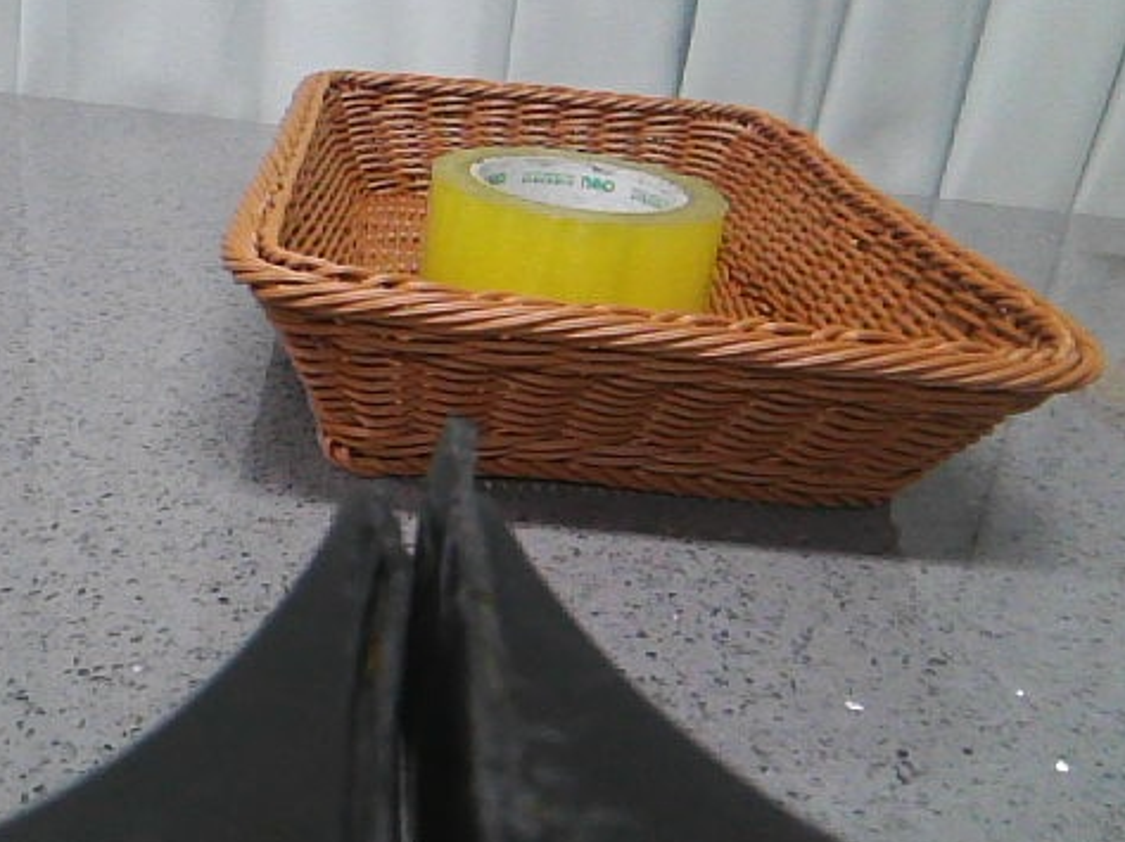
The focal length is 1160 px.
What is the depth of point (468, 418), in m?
0.32
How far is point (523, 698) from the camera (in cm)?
7.8
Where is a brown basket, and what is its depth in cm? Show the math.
Position in the image: (665, 402)
Edges: (227, 264), (1073, 320)
Size in pixels = √((1073 - 227)² + (320 - 264)²) = 848 px
Real size ≈ 23.9 cm
Distance = focal length × real size / size in pixels = 1160 × 23.9 / 848 = 32.7 cm
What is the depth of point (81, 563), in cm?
28.5
